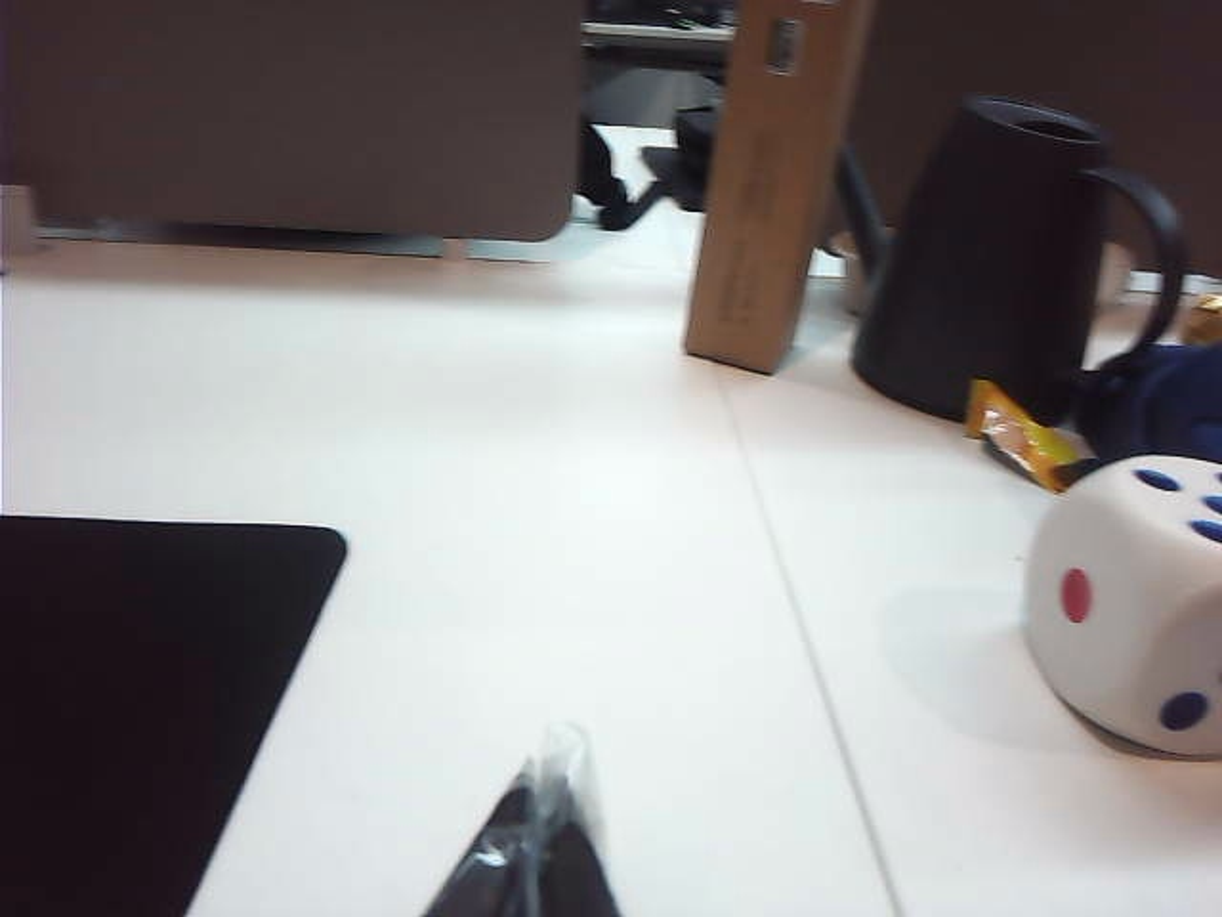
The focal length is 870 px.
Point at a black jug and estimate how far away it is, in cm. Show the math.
Pixel: (982, 285)
Opposite edges: (1001, 99), (1027, 409)
Size in pixels = √((1027 − 1001)² + (409 − 99)²) = 311 px
True size ≈ 18.4 cm
Distance from the camera = focal length × true size / size in pixels = 870 × 18.4 / 311 = 51.5 cm
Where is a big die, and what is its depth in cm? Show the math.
Pixel: (1121, 597)
Opposite edges: (1122, 461), (1122, 736)
Size in pixels = 736 − 461 = 275 px
True size ≈ 9.8 cm
Distance from the camera = focal length × true size / size in pixels = 870 × 9.8 / 275 = 31.0 cm
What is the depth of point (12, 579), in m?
0.346
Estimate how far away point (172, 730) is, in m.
0.287
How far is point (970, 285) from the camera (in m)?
0.511
